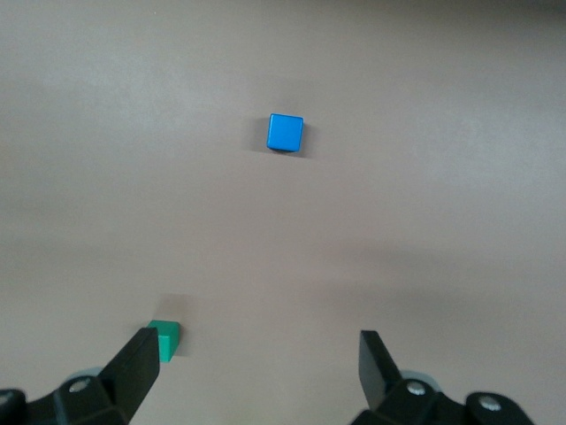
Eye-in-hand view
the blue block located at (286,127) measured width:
4.8 centimetres.
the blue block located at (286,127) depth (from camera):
50.6 centimetres.
